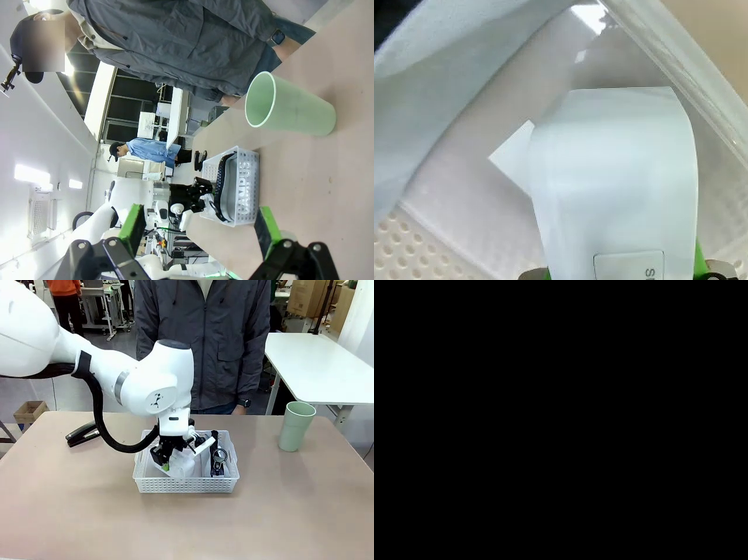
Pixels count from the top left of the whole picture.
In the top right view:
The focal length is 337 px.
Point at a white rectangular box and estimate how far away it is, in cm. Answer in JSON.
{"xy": [609, 185], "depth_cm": 8.7}
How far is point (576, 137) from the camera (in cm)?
8.9
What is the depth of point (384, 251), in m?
0.17
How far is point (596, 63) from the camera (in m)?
0.16
